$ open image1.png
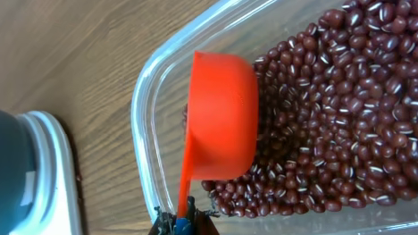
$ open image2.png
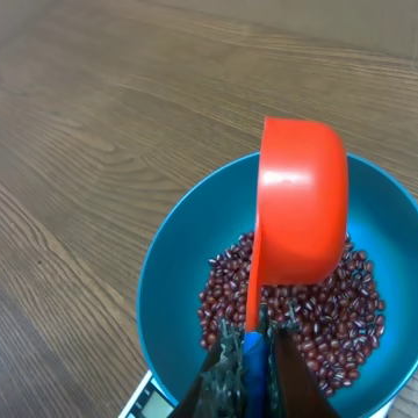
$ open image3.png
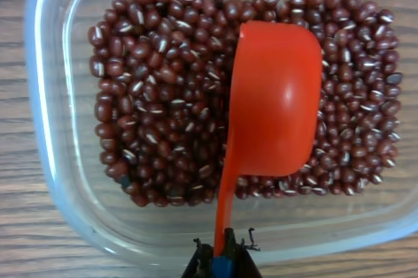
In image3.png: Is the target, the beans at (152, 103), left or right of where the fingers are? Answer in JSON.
{"value": "left"}

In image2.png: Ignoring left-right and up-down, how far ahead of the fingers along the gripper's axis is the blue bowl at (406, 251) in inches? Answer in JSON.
{"value_in": 4.7}

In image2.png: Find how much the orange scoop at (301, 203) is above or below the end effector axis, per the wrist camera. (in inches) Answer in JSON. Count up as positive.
{"up_in": 1.0}

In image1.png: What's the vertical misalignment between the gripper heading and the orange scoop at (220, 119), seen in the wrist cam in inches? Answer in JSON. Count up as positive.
{"up_in": 1.0}

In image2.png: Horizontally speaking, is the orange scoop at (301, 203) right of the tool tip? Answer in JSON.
{"value": true}

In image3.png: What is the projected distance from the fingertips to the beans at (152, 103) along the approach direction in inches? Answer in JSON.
{"value_in": 2.8}

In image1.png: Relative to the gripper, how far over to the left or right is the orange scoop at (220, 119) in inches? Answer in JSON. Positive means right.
{"right_in": 0.4}

